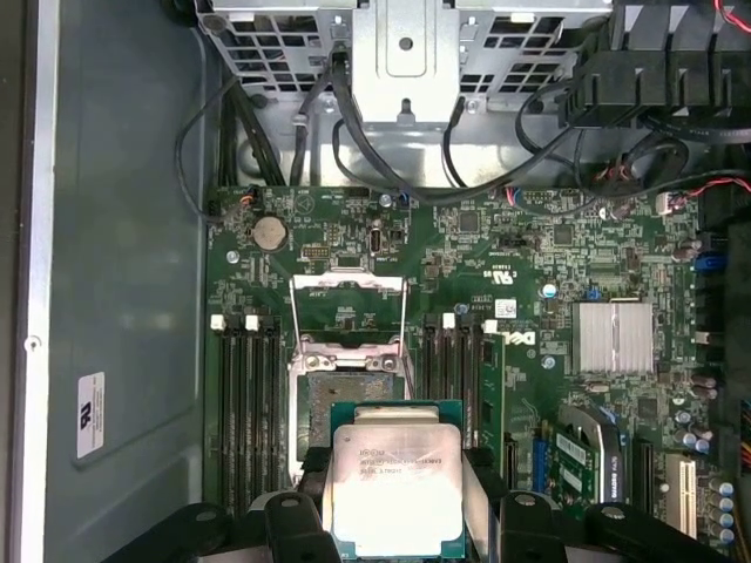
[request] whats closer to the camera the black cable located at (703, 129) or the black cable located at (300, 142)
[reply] the black cable located at (703, 129)
